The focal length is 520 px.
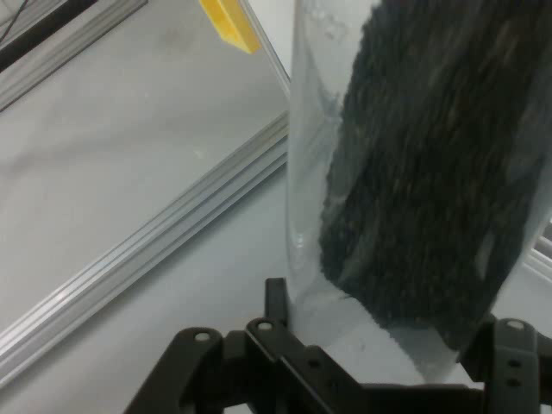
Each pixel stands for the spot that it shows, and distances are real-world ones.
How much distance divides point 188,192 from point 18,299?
35.9cm

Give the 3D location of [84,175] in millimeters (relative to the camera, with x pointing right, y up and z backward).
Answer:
(-394, 63, -1075)

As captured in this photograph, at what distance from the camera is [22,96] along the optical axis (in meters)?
1.235

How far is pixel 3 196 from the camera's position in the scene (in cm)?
107.7

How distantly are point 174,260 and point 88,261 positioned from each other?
0.178 m

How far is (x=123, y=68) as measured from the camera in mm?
1224

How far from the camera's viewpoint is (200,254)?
0.894 metres

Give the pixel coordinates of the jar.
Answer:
(413, 182)

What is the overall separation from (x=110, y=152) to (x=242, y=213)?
0.363m

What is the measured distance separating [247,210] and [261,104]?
0.920 feet

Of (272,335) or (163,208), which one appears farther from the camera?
(163,208)

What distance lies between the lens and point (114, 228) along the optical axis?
3.275 feet

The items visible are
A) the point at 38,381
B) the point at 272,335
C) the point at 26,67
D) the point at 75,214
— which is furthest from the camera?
the point at 26,67

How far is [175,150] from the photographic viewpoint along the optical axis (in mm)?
1085

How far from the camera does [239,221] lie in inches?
35.92

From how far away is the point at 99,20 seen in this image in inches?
50.37

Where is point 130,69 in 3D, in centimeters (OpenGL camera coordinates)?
(-33.9, 31.9, -122.0)

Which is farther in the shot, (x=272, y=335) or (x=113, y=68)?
(x=113, y=68)
